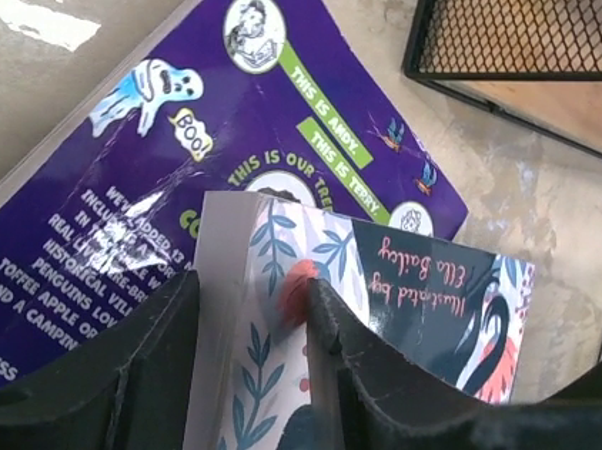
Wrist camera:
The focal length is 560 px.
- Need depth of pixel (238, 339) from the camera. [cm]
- 13.3 centimetres
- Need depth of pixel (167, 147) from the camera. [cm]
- 14.2 centimetres
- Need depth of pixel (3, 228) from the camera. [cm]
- 12.2 centimetres
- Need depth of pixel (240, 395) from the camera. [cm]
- 13.6 centimetres
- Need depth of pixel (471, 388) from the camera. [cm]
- 19.7 centimetres
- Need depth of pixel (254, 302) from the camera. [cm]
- 13.5 centimetres
